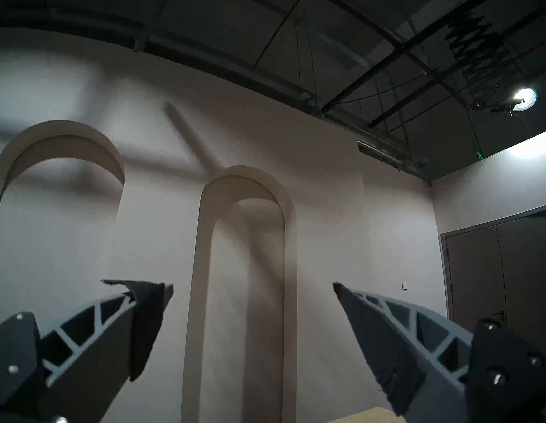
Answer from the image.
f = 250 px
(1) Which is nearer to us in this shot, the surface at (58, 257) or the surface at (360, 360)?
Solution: Going with the surface at (58, 257).
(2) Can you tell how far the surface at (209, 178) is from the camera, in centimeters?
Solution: Somewhere near 173cm.
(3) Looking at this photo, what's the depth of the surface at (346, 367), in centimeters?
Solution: Maybe 181cm.
